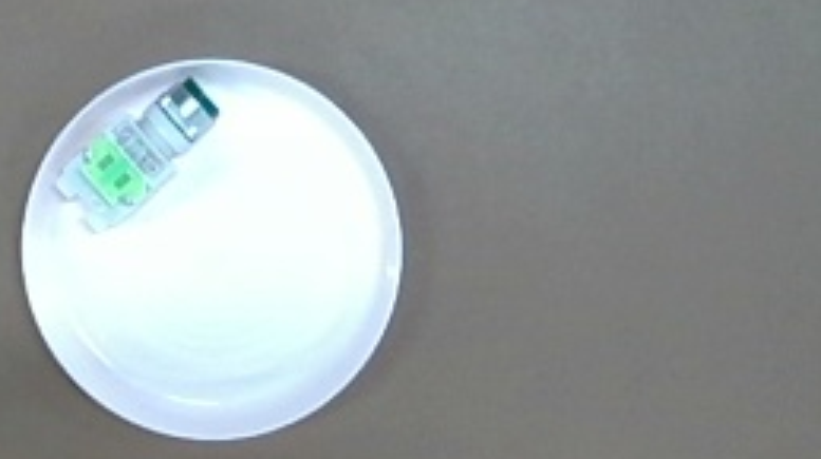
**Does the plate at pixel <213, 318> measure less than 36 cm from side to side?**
Yes.

